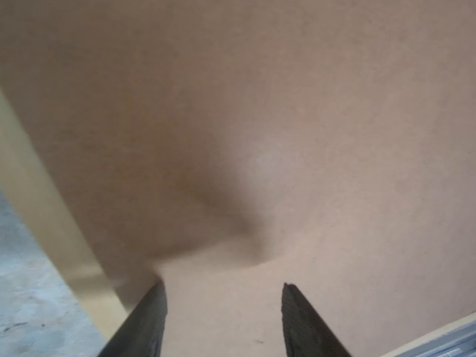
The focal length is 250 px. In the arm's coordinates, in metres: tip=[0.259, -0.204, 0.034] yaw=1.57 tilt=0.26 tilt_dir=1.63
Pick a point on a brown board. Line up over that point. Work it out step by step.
Brown board: at (301, 102)
Where the gripper would land: (210, 253)
Offset right in the picture ≈ 0.032 m
Offset up in the picture ≈ 0.065 m
Picture right, in the arm's axes = (cos(yaw), sin(yaw)) = (cos(1.57), sin(1.57)) = (0.001, 1.000)
Picture up, in the arm's axes = (-sin(yaw), cos(yaw)) = (-1.000, 0.001)
Move = offset right · picture right + offset up · picture up = 0.032 · (0.001, 1.000) + 0.065 · (-1.000, 0.001) = (-0.065, 0.032) m
Goal = tip + move = (0.259, -0.204) + (-0.065, 0.032) = (0.194, -0.172) m
Distance to move = √((-0.065)² + 0.032²) = 0.072 m
Already lined up (within 0.02 m)? 0.072 ≥ 0.02, so no
